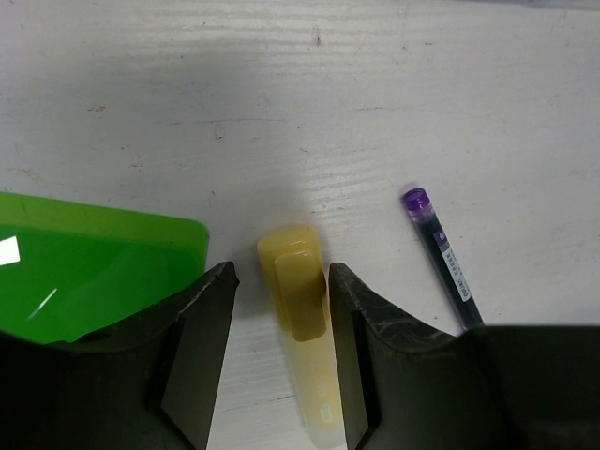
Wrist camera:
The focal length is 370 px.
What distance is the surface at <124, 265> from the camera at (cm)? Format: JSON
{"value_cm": 14.2}
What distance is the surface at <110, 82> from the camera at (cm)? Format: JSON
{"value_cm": 11.9}
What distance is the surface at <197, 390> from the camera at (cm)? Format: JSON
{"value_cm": 9.9}
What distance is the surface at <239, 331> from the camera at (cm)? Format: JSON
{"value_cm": 16.2}
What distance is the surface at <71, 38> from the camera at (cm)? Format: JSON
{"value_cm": 11.3}
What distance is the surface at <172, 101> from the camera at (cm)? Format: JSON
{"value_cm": 12.4}
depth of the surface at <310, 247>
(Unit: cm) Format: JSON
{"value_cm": 14.0}
